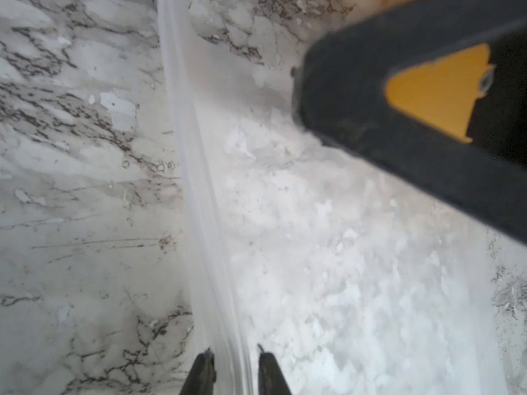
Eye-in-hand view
### Along the approach direction, how far must the gripper still advance to reach the frosted zip-top bag at (302, 255) (mm)? Digits only.
69

### Relative to the hand, does the frosted zip-top bag at (302, 255) fall on the left or right?
right

